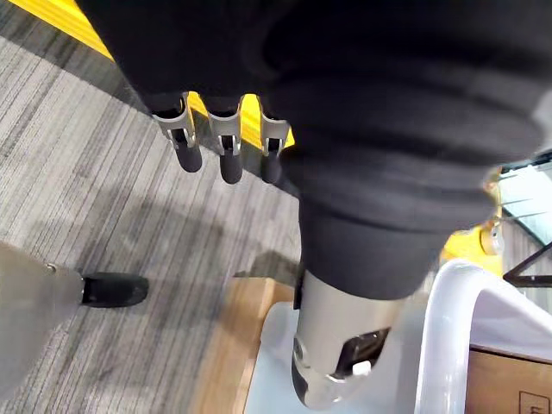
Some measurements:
(1) Please compare pixel [462, 292] and pixel [216, 384] and say which is nearer to the camera.
Solution: Pixel [462, 292]
(2) Is pixel [147, 38] more remote from the camera than pixel [45, 401]? (yes/no)
Solution: No
(3) depth check: pixel [497, 140] beyond pixel [119, 383]? (yes/no)
Solution: No
(4) What distance separates pixel [90, 204] from the camera?
Solution: Approx. 52.1 cm
(5) How far apart, point to point, are pixel [119, 383] and pixel [45, 401]?
Solution: Approx. 11.2 cm
(6) From pixel [216, 384], how far is pixel [147, 38]?
Solution: Approx. 65.0 cm
(7) Find the distance between pixel [90, 204] and pixel [462, 292].
Solution: Approx. 61.8 cm
